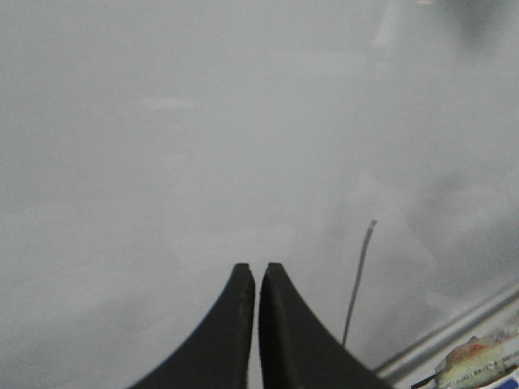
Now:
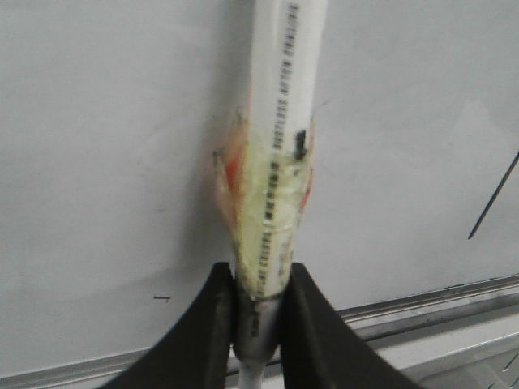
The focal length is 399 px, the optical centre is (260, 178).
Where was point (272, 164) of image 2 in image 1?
out of view
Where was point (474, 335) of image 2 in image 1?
out of view
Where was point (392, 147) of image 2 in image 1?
hidden
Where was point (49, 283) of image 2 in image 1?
out of view
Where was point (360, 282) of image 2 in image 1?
out of view
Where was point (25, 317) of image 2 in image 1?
out of view
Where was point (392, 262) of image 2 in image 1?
out of view
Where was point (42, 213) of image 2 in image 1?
out of view
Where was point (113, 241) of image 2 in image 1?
out of view
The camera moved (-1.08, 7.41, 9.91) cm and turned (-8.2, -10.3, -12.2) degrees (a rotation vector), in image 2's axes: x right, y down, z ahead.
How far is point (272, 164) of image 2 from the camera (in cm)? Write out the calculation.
In image 1: out of view, so can't triangulate
Estimated depth: about 8.3 cm
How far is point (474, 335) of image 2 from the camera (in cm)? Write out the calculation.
In image 1: out of view, so can't triangulate
Estimated depth: about 24.2 cm
